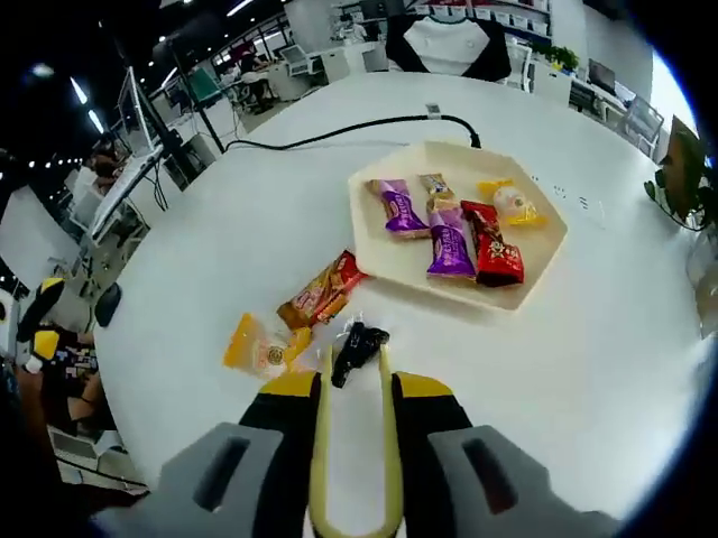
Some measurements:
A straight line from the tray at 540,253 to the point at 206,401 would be 32.8 cm long.
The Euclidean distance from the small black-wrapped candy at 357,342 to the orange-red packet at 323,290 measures 5.3 cm.
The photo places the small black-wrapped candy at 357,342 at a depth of 15.8 cm.
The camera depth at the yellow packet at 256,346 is 17.0 cm.
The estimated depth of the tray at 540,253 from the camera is 15.9 cm.
